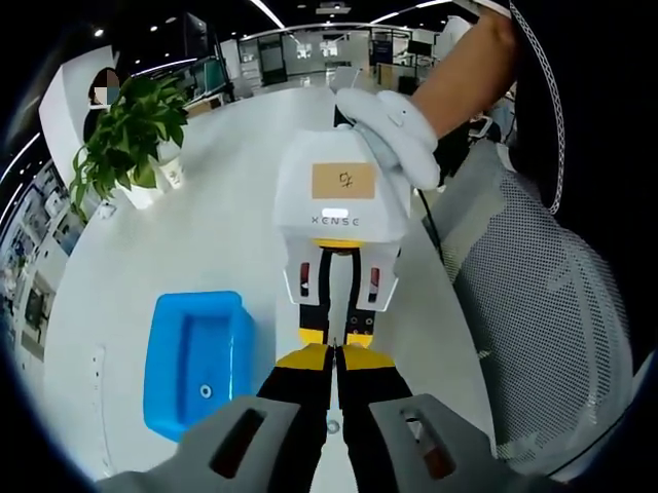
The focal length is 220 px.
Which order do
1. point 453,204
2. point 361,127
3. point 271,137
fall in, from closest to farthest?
point 361,127
point 453,204
point 271,137

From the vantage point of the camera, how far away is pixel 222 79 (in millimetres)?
1068

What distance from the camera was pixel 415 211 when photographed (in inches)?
13.01

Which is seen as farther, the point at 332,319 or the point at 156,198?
the point at 156,198

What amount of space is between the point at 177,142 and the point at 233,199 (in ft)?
0.859

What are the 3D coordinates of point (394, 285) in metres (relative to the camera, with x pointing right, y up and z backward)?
(0.046, -0.028, -0.156)

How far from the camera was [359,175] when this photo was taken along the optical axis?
84 mm

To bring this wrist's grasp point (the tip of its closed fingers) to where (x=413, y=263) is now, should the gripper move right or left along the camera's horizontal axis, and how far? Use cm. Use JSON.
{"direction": "right", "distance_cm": 10.1}

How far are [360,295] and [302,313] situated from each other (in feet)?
0.159

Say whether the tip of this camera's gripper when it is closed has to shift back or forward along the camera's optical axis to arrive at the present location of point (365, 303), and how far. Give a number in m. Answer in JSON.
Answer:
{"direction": "forward", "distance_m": 0.044}

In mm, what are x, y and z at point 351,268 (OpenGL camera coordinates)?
(23, -26, -272)

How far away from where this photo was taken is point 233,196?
0.392 metres

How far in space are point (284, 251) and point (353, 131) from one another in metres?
0.230

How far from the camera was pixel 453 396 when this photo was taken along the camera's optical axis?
16.0cm

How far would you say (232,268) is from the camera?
28.3 cm

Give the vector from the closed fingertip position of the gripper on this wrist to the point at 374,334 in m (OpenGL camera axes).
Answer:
(0.041, -0.034, -0.101)

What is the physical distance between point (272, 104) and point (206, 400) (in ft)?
3.904

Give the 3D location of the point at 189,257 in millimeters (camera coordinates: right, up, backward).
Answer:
(-236, -15, -301)

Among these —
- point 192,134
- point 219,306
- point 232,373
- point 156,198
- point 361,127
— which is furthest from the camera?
point 192,134

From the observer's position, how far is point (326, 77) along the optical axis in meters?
3.897

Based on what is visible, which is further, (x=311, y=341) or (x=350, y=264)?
(x=350, y=264)

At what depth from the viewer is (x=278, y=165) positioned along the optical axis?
0.449 meters

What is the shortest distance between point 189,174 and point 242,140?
0.671ft

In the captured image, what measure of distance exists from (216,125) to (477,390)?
47.45 inches

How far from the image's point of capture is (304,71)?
13.589 ft

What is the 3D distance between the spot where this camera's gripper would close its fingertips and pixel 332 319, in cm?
11.8

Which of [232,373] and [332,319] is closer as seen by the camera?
[232,373]
